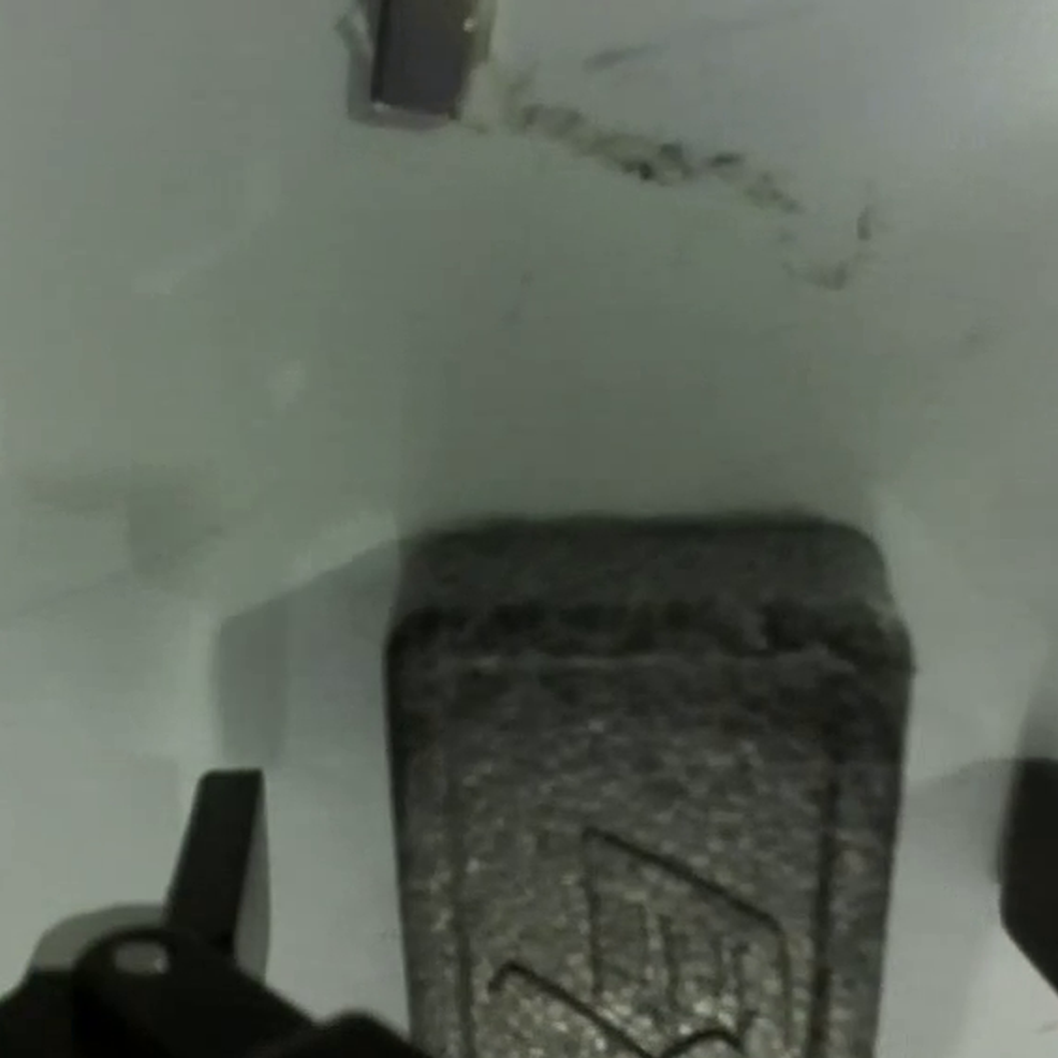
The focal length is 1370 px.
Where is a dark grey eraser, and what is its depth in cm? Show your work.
Position in the image: (661, 787)
Edge pixels: (396, 831), (898, 810)
Size in pixels = sqrt((898 - 396)^2 + (831 - 810)^2) = 502 px
True size ≈ 5.0 cm
Distance from the camera = focal length * true size / size in pixels = 1370 * 5.0 / 502 = 13.6 cm
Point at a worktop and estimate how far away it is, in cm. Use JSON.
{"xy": [100, 358], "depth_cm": 15.9}
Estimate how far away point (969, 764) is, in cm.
15.8
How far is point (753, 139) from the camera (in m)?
0.139
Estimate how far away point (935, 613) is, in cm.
15.3
